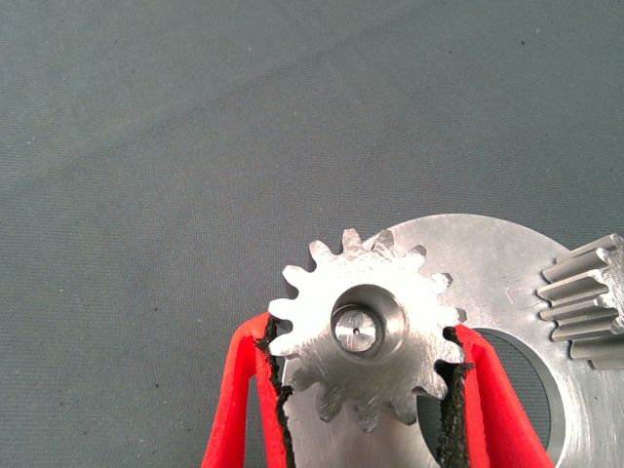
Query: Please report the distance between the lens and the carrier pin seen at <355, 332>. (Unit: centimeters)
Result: 9.5
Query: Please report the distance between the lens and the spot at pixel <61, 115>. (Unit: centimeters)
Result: 14.5
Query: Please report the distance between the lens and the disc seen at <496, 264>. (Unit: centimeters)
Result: 13.5
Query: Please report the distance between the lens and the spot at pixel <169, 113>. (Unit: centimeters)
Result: 15.1
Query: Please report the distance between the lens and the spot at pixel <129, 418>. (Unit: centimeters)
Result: 11.3
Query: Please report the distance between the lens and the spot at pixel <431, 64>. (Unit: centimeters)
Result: 17.4
